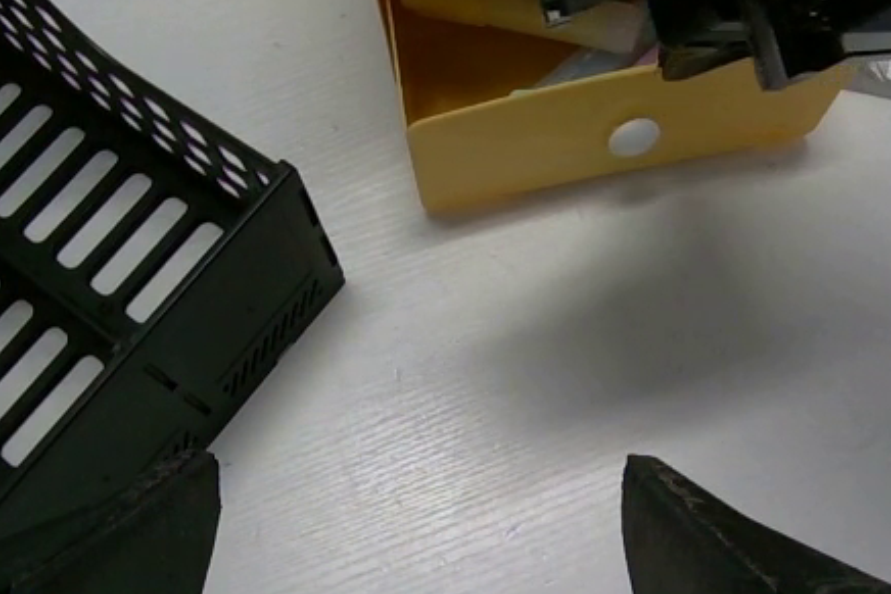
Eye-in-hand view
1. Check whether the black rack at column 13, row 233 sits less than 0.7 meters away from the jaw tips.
yes
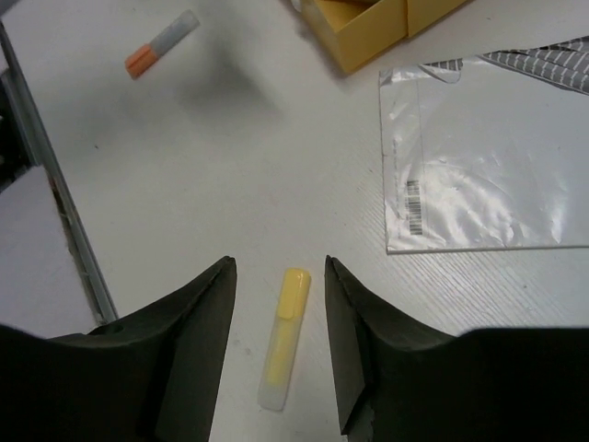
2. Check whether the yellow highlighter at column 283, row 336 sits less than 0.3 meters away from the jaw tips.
yes
